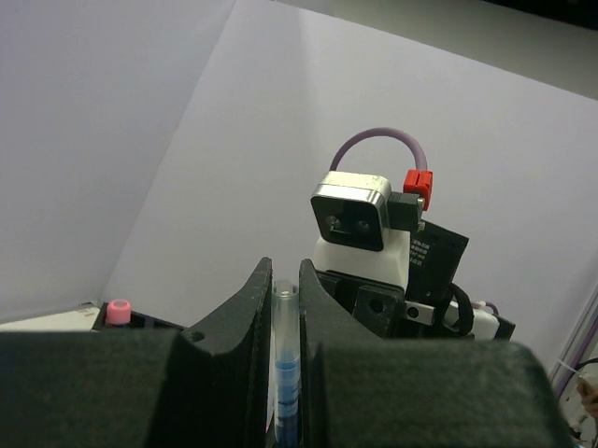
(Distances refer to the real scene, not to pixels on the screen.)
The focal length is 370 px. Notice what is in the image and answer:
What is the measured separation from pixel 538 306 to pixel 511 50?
569mm

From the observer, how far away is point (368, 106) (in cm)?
84.2

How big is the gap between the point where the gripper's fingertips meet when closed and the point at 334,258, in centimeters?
7.1

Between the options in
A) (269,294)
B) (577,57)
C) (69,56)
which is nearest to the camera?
(269,294)

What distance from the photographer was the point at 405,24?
0.891 m

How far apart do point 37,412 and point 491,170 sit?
0.850 m

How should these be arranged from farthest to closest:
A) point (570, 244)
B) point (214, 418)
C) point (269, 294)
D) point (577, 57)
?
point (577, 57) → point (570, 244) → point (269, 294) → point (214, 418)

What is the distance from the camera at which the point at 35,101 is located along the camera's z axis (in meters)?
0.630

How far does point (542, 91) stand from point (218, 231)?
79.0 centimetres

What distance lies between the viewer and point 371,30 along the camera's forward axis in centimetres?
85.4

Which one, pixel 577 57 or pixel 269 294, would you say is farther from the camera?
pixel 577 57

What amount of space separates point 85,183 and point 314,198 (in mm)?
785

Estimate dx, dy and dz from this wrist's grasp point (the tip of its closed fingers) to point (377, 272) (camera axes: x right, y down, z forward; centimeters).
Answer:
(4.9, 0.1, 5.3)

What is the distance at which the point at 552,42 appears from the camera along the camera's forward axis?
0.802 meters

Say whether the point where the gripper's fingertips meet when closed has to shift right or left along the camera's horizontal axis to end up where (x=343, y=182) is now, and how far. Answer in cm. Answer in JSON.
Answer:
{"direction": "right", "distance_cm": 2.9}

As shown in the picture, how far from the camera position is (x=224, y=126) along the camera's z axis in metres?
0.943

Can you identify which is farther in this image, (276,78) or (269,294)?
(276,78)

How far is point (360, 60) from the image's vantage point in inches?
33.69

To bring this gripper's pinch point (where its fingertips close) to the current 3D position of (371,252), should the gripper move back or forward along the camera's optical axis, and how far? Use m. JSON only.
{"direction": "forward", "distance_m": 0.054}

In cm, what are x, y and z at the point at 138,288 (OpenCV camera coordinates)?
(-44.9, 16.8, 98.0)

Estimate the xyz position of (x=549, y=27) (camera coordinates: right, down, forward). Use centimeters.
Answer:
(55.0, -44.8, 80.8)

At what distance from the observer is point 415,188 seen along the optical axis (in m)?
0.197

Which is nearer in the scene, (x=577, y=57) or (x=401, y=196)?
(x=401, y=196)

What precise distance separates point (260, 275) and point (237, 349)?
5.9 centimetres

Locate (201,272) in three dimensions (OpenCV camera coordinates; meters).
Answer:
(-0.264, 0.115, 0.930)

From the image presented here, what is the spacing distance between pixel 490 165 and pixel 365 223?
685mm

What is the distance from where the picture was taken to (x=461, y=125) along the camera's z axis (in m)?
0.783
